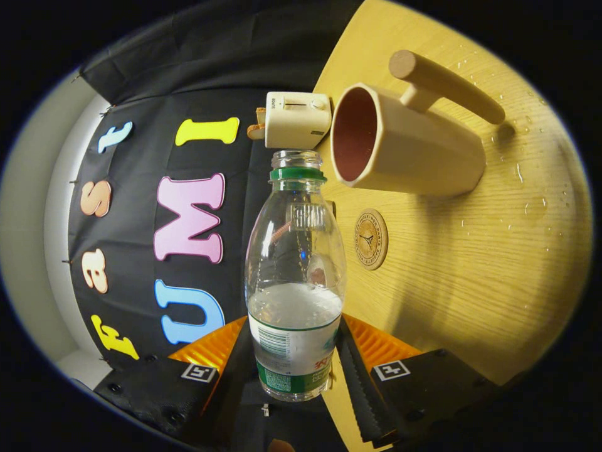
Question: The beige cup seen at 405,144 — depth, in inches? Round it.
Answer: 4 inches.

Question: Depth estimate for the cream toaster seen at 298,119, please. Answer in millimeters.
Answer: 398 millimeters.

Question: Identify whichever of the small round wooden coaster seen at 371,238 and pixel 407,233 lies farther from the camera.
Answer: The small round wooden coaster seen at 371,238.

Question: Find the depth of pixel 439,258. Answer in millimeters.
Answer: 163 millimeters.

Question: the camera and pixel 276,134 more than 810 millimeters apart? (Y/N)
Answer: N.

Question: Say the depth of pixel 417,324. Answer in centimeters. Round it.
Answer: 18 centimeters.

